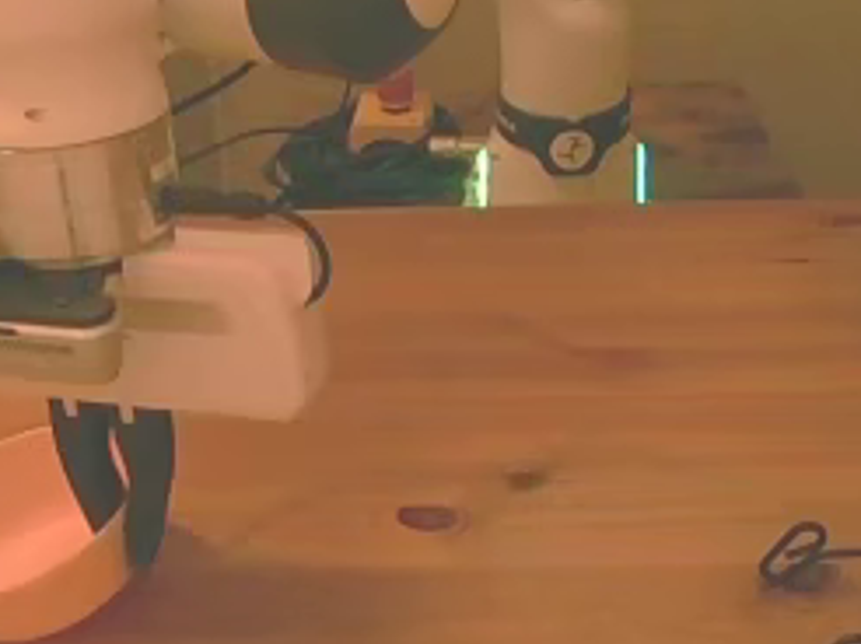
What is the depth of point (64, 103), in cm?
51.5
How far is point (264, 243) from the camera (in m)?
0.55
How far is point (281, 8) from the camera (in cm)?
52.6
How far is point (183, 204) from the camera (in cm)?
55.3
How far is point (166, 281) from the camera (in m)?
0.56
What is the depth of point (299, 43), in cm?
53.6
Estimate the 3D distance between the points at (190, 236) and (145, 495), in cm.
13.6
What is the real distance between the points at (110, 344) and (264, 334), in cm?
7.2
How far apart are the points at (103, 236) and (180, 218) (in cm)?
3.5
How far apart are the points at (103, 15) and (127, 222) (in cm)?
8.1
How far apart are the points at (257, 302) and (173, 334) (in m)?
0.04
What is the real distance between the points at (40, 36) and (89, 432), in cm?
19.0
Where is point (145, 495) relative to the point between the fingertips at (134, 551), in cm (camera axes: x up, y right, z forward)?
3.0, 1.0, -2.9
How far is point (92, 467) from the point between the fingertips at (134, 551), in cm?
5.4
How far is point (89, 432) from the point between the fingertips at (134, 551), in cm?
7.2
